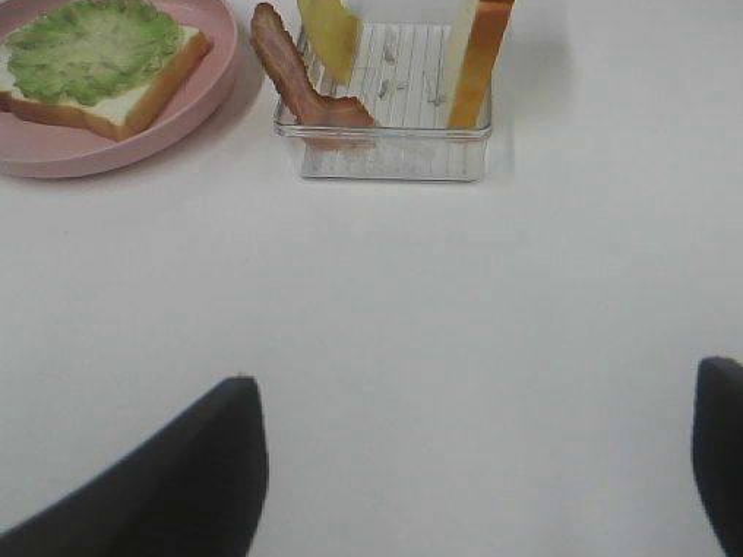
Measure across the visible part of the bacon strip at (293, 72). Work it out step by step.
Real size ≈ 8.0 cm
Opposite edges: (250, 25), (343, 126)
Size in pixels = √((343 − 250)² + (126 − 25)²) = 137 px
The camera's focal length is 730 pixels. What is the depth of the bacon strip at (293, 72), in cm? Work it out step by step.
Depth = focal length × real size ÷ size in pixels = 730 × 8.0 ÷ 137 = 42.6 cm
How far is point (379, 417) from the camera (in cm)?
37.0
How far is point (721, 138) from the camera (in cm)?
50.0
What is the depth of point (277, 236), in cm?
44.5
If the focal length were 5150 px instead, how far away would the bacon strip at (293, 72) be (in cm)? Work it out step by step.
Depth = focal length × real size ÷ size in pixels = 5150 × 8.0 ÷ 137 = 300.7 cm
